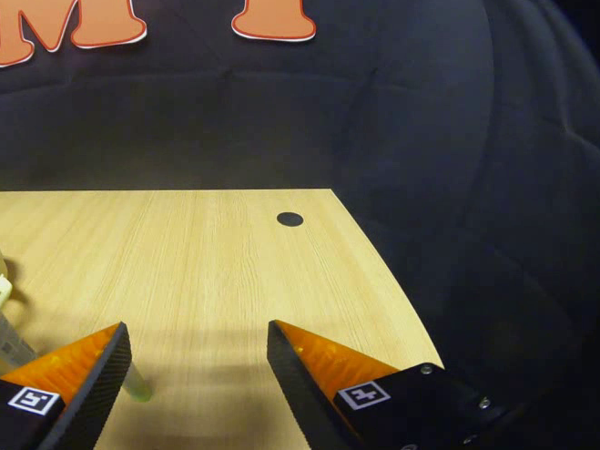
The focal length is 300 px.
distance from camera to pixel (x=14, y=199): 452 millimeters
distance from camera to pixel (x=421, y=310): 702 millimeters
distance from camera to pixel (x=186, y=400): 240 millimeters
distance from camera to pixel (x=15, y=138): 384 millimeters
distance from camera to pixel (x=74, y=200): 505 millimeters
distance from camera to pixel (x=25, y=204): 450 millimeters
